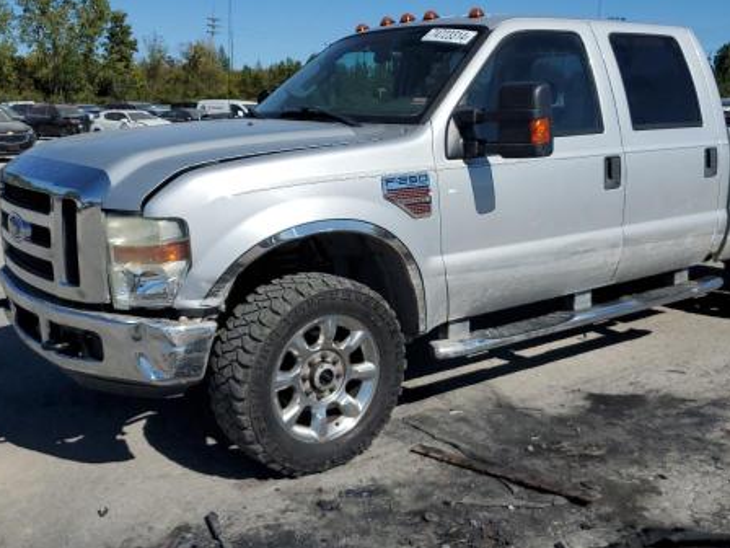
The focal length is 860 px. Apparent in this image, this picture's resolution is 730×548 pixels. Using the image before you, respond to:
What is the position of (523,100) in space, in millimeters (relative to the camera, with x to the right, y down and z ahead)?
(718, -784, 3807)

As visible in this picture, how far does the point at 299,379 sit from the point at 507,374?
1.82m

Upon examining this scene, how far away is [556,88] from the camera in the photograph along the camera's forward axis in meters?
4.62

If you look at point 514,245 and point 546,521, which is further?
point 514,245

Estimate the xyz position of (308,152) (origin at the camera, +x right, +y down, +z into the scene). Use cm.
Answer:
(-24, -52, 368)

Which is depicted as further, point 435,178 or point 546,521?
point 435,178

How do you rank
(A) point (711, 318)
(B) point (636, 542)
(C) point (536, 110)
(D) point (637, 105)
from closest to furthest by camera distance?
1. (B) point (636, 542)
2. (C) point (536, 110)
3. (D) point (637, 105)
4. (A) point (711, 318)

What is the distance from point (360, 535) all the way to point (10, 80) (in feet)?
214

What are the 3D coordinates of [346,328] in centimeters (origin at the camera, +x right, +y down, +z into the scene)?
(-8, 24, 385)

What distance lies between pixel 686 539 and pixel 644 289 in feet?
8.97

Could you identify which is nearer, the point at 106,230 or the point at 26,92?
the point at 106,230

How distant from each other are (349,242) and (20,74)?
6626 centimetres

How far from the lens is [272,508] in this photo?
141 inches

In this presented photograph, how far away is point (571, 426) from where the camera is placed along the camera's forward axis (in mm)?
4341

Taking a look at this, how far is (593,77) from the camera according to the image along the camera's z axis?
15.5ft

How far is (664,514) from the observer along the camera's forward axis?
11.1 feet

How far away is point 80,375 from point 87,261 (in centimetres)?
49

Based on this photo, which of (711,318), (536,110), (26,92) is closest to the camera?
(536,110)

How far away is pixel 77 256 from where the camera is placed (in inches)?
141

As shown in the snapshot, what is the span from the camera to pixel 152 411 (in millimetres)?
4733

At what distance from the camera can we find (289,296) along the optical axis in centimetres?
362

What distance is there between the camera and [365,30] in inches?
211

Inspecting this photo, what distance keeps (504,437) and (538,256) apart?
3.10 ft
